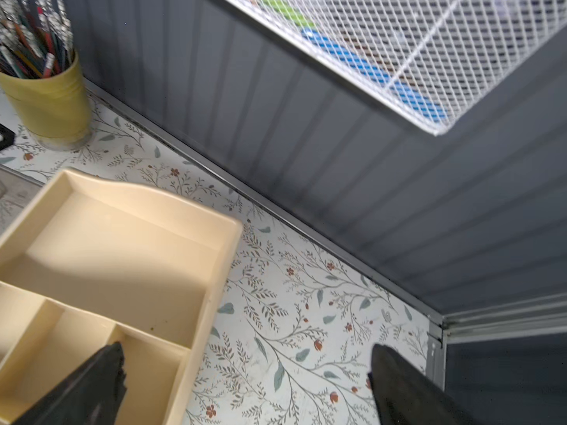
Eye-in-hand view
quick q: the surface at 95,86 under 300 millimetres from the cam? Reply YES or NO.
NO

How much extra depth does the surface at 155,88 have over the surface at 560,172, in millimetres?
The surface at 155,88 is farther by 134 millimetres.

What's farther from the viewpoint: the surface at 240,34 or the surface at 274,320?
The surface at 274,320, it's more distant.

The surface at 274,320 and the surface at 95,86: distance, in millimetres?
It comes to 593 millimetres.

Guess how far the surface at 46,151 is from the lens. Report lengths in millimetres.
Roughly 426 millimetres from the viewpoint.

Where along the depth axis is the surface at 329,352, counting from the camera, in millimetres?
I'd estimate 474 millimetres.

